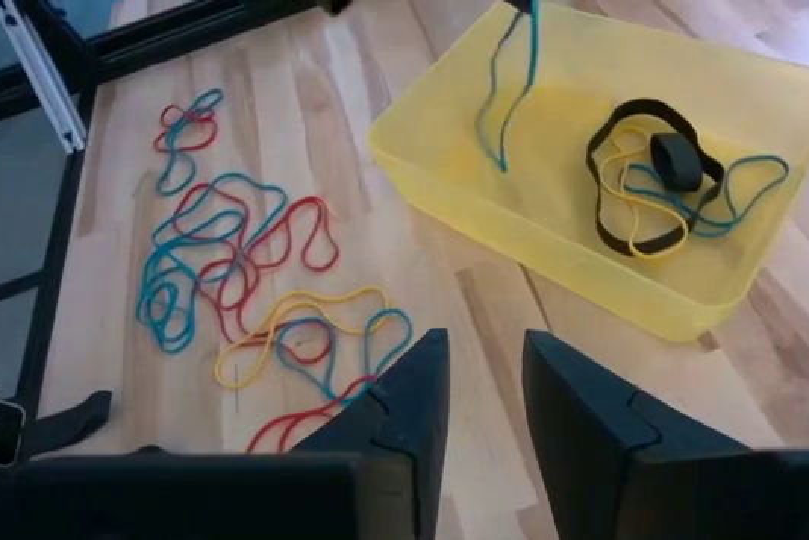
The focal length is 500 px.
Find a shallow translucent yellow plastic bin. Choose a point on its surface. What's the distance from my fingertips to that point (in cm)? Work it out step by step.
Where the fingertips would meet: pixel (497, 354), depth ~ 10.9 cm
Shallow translucent yellow plastic bin: pixel (764, 105), depth ~ 33.2 cm
Ahead = object depth - fingertip depth = 33.2 - 10.9 = 22.3 cm
Right of the fingertips ~ 20.3 cm
Down from the fingertips ~ -13.0 cm
Total distance = sqrt(ahead**2 + right**2 + down**2) = sqrt(22.3**2 + 20.3**2 + (-13.0)**2) = 32.8 cm
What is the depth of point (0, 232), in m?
0.47
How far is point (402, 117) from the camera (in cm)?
35.9
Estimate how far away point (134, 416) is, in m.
0.34
